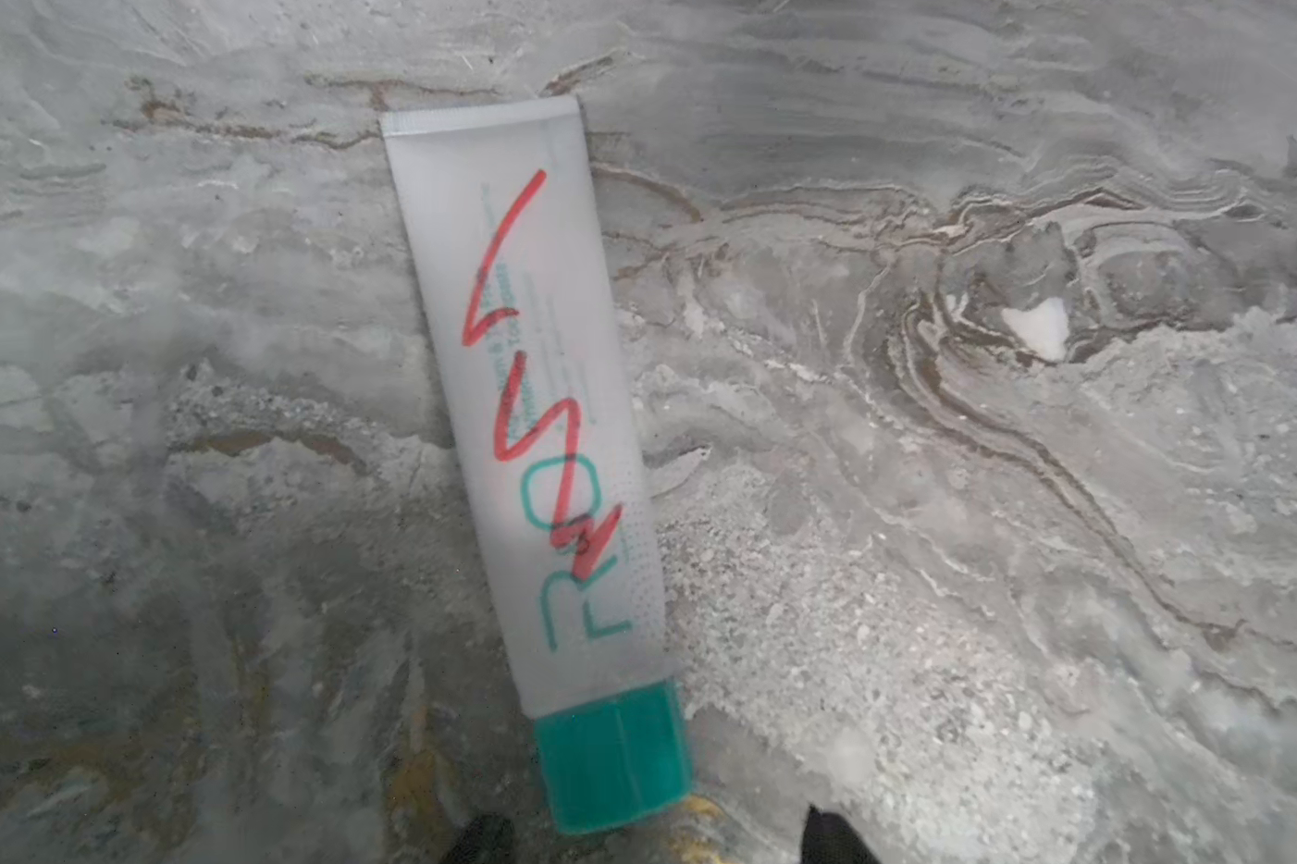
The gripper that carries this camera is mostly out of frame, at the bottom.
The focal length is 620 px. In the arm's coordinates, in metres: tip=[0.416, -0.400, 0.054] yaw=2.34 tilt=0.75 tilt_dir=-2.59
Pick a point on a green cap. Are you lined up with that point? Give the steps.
Green cap: pixel (616, 771)
Spot straight below the gripper: (638, 821)
Offset right in the picture ≈ -0.004 m
Offset up in the picture ≈ 0.008 m
Picture right, in the arm's axes = (cos(yaw), sin(yaw)) = (cos(2.34), sin(2.34)) = (-0.696, 0.718)
Picture up, in the arm's axes = (-sin(yaw), cos(yaw)) = (-0.718, -0.696)
Move = offset right × picture right + offset up × picture up = -0.004 × (-0.696, 0.718) + 0.008 × (-0.718, -0.696) = (-0.003, -0.008) m
Target = tip + move = (0.416, -0.400) + (-0.003, -0.008) = (0.413, -0.408) m
Distance to move = √((-0.003)² + (-0.008)²) = 0.009 m
Lined up (within 0.02 m)? 0.009 < 0.02, so yes
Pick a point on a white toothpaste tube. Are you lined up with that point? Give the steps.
White toothpaste tube: pixel (487, 166)
Spot straight below the gripper: (638, 821)
Offset right in the picture ≈ -0.039 m
Offset up in the picture ≈ 0.144 m
Picture right, in the arm's axes = (cos(yaw), sin(yaw)) = (cos(2.34), sin(2.34)) = (-0.696, 0.718)
Picture up, in the arm's axes = (-sin(yaw), cos(yaw)) = (-0.718, -0.696)
Move = offset right × picture right + offset up × picture up = -0.039 × (-0.696, 0.718) + 0.144 × (-0.718, -0.696) = (-0.076, -0.128) m
Target = tip + move = (0.416, -0.400) + (-0.076, -0.128) = (0.340, -0.528) m
Distance to move = √((-0.076)² + (-0.128)²) = 0.149 m
Lined up (within 0.02 m)? 0.149 ≥ 0.02, so no
